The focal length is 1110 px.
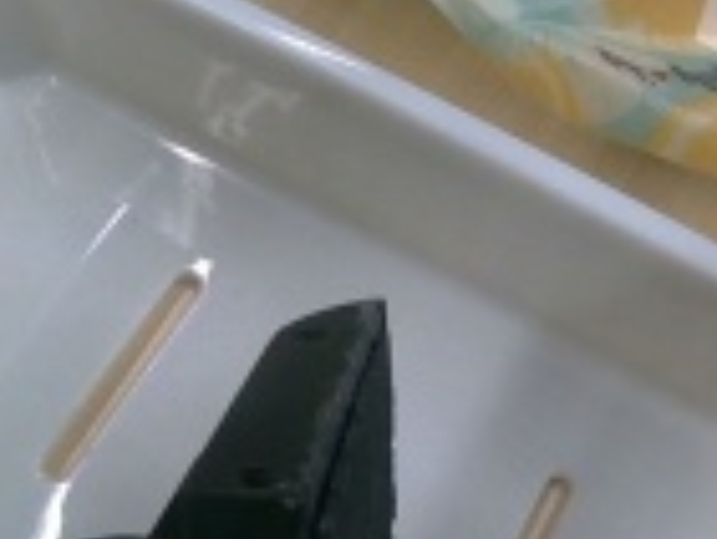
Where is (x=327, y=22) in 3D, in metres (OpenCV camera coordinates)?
(-0.004, -0.042, 0.196)

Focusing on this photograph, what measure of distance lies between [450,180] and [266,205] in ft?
0.125

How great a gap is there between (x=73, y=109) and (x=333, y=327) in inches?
3.96

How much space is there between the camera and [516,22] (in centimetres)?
15.5

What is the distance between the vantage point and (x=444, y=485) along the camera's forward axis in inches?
6.32

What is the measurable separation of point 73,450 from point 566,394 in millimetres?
72

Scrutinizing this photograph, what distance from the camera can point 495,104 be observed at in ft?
0.621

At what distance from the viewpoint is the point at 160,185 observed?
0.179 m

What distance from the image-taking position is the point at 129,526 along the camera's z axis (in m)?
0.158

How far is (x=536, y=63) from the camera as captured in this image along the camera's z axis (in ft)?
0.511

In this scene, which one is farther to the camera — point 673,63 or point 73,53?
point 73,53

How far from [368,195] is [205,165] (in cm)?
3.0

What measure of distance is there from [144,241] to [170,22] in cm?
3.6

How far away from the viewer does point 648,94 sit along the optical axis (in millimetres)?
151

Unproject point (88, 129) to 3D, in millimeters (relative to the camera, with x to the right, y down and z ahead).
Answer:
(-41, -22, 183)

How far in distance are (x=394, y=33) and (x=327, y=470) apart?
0.425ft

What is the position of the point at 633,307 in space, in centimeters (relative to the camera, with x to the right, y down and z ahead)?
(3.8, 0.5, 15.1)

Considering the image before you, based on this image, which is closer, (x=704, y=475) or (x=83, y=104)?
(x=704, y=475)

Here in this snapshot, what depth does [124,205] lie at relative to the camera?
0.584 feet

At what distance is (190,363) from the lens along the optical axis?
16.8 cm
